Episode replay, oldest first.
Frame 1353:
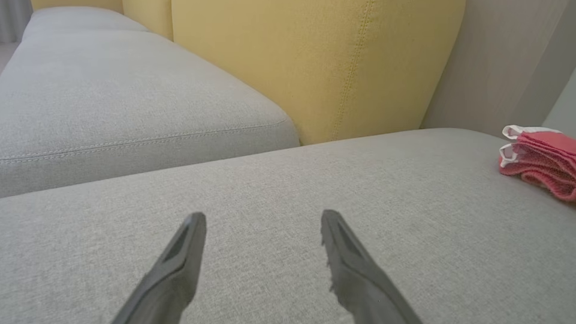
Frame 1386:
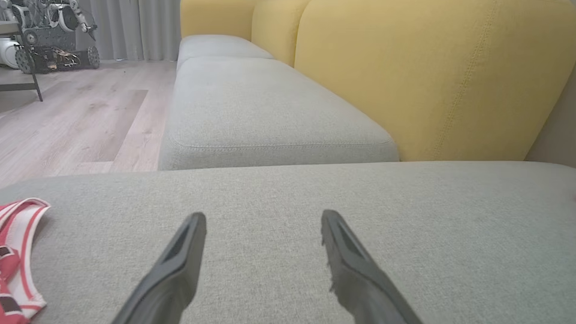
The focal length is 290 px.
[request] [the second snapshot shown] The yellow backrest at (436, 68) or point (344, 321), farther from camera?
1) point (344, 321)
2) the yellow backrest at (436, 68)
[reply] 2
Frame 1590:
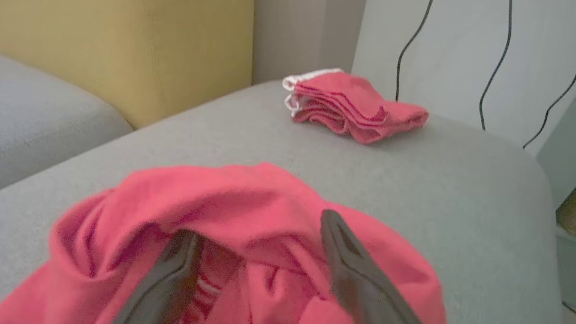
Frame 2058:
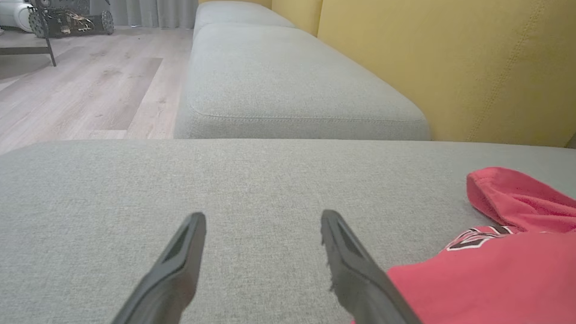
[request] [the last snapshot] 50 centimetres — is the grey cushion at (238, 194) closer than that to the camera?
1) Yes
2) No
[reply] 1
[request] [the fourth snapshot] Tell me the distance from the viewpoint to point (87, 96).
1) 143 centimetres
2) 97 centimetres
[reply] 1
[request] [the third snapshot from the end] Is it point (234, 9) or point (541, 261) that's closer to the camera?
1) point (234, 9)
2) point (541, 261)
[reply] 2
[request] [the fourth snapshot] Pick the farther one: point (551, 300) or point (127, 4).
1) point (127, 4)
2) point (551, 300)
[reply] 1
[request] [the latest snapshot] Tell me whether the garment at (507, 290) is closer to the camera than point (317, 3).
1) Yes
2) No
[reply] 1
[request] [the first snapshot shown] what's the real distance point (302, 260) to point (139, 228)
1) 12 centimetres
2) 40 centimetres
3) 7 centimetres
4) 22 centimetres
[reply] 1
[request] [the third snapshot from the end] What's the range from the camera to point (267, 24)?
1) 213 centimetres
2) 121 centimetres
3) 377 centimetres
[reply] 1
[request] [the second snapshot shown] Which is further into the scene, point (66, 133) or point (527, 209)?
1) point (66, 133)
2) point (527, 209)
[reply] 1
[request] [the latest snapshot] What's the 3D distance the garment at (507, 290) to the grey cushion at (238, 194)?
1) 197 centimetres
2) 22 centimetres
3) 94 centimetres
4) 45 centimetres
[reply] 2
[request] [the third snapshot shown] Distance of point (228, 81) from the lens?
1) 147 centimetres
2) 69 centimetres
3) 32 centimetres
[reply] 2
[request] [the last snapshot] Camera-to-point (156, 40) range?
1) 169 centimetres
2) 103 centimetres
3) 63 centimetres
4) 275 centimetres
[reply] 4
